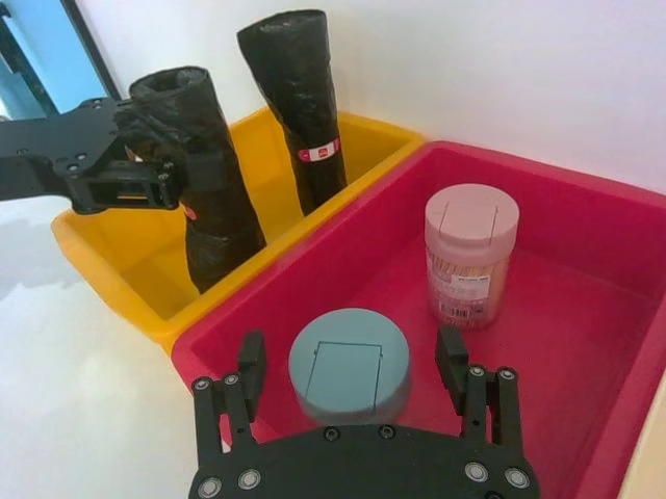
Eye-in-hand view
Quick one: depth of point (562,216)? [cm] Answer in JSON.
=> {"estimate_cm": 26.2}
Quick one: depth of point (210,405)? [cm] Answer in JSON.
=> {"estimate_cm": 14.1}
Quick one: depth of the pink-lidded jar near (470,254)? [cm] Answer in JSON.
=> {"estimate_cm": 21.1}
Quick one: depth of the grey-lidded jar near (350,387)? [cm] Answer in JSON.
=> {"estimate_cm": 15.7}
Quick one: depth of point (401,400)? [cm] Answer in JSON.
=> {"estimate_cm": 16.3}
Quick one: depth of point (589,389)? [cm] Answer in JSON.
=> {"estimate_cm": 22.1}
